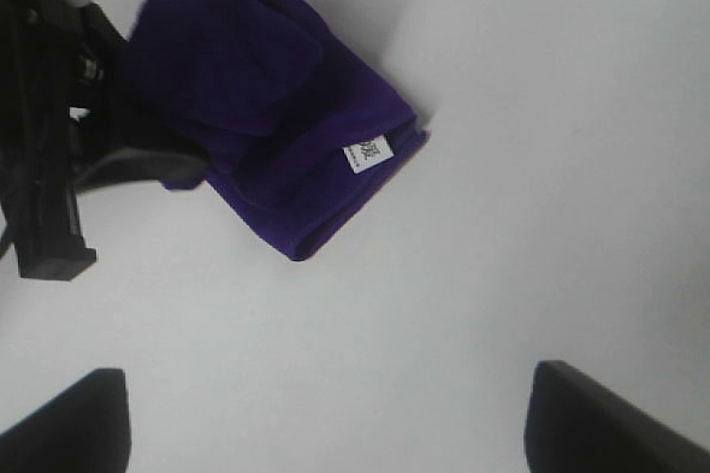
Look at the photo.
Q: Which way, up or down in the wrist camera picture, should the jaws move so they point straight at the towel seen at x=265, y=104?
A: Up.
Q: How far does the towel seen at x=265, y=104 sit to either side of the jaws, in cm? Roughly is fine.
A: Left by 3 centimeters.
